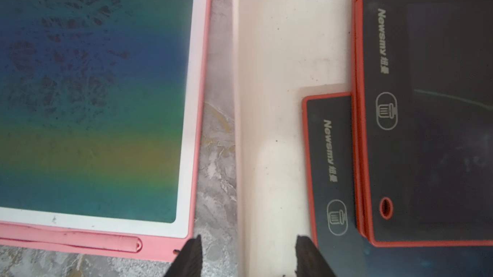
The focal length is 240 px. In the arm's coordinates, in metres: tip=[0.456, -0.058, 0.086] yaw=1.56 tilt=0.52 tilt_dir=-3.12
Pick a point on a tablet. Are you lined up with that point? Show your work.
Tablet: pixel (477, 81)
Spot straight below the gripper: (251, 196)
Offset right in the image ≈ 0.134 m
Offset up in the image ≈ 0.069 m
Image right, in the arm's axes = (cos(yaw), sin(yaw)) = (cos(1.56), sin(1.56)) = (0.011, 1.000)
Image up, in the arm's axes = (-sin(yaw), cos(yaw)) = (-1.000, 0.011)
Move = offset right · image right + offset up · image up = 0.134 · (0.011, 1.000) + 0.069 · (-1.000, 0.011) = (-0.068, 0.135) m
Goal = tip + move = (0.456, -0.058) + (-0.068, 0.135) = (0.388, 0.077) m
Distance to move = √((-0.068)² + 0.135²) = 0.151 m
Lined up (within 0.02 m)? 0.151 ≥ 0.02, so no
